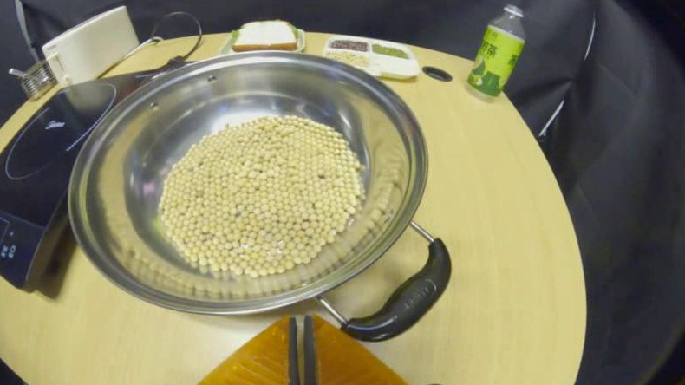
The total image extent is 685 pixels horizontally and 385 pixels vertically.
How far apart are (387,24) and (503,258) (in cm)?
67.8

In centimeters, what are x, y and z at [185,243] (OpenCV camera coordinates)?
(-12.3, 4.5, 19.3)

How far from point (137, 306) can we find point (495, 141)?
46.6 centimetres

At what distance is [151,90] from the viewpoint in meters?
0.217

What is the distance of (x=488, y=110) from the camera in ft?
1.309

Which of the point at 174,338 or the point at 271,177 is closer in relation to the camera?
the point at 174,338

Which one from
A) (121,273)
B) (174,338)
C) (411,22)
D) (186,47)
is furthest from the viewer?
(411,22)

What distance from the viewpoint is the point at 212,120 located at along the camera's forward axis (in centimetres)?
27.0

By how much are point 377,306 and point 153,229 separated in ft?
0.644

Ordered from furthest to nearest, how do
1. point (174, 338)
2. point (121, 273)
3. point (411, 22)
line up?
point (411, 22) → point (174, 338) → point (121, 273)

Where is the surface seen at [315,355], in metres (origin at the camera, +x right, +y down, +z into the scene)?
(-0.009, 0.076, 0.097)

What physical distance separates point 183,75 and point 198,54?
0.299 m

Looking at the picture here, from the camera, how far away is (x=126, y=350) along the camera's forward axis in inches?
5.46

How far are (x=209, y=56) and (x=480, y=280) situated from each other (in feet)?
1.917

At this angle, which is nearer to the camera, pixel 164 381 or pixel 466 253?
pixel 164 381

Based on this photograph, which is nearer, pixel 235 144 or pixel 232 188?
pixel 232 188

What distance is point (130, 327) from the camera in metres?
0.153

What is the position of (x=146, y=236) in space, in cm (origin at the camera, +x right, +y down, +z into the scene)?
(-15.5, 3.8, 17.9)

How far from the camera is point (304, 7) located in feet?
1.855

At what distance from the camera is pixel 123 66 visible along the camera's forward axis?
1.392 ft

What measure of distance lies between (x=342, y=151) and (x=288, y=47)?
11.51 inches

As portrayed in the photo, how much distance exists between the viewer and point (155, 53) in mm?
460

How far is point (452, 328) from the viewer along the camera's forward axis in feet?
0.628
